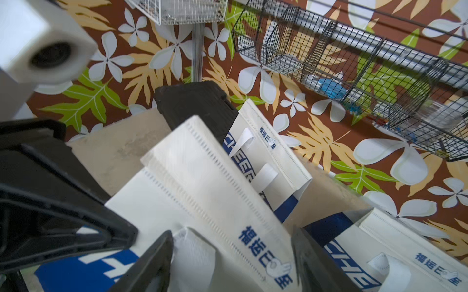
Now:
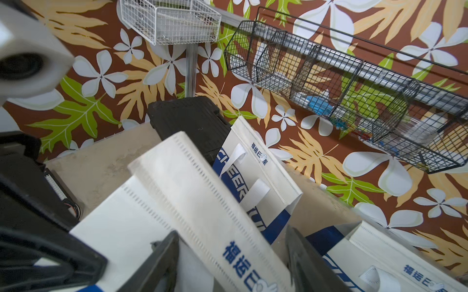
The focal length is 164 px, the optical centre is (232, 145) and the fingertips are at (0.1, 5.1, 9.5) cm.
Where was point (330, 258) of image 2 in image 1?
[337, 243]
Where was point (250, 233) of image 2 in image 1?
[267, 219]
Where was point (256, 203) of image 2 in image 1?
[264, 188]
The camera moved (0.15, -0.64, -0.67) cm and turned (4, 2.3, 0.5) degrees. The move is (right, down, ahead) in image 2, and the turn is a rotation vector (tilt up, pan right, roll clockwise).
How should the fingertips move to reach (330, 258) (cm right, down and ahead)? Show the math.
In image 1: (337, 243)
Lens distortion: small
With the camera's turn undone = (337, 243) rotated by (-4, -2.3, -0.5) degrees = (333, 256)
Parallax in x = 333 - 330 = 3 px, too small to triangulate
Depth ≈ 27.3 cm
Right of the camera ≈ 16.2 cm
Down from the camera ≈ 17.5 cm
From the fingertips = (right, down, depth) - fingertips = (16.2, 17.5, 27.3) - (0.1, 5.1, 9.5) = (16.1, 12.4, 17.8) cm
Would closing now pinch that exact spot? no
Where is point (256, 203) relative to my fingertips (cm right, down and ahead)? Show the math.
In image 1: (264, 188)
Lens distortion: small
With the camera's turn undone = (264, 188) rotated by (-4, -2.3, -0.5) degrees = (258, 200)
Parallax in y = 200 - 203 = -3 px, too small to triangulate
Depth ≈ 28.4 cm
Right of the camera ≈ 4.1 cm
Down from the camera ≈ 9.3 cm
From the fingertips = (right, down, depth) - fingertips = (4.1, 9.3, 28.4) - (0.1, 5.1, 9.5) = (4.0, 4.2, 18.9) cm
Would closing now pinch that exact spot? no
